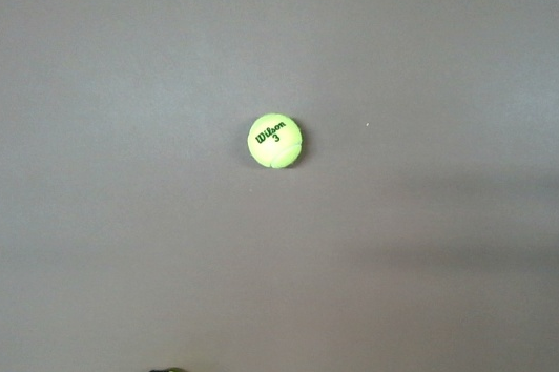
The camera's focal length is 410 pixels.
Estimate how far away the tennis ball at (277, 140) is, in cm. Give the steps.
True size ~ 6.6 cm
Endpoints: (248, 140), (302, 140)
Size in the image = 302 - 248 = 54 px
Distance from the camera = focal length * true size / size in the image = 410 * 6.6 / 54 = 50.1 cm
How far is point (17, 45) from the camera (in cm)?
54.1
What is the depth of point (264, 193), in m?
0.574
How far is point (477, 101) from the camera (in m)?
0.532
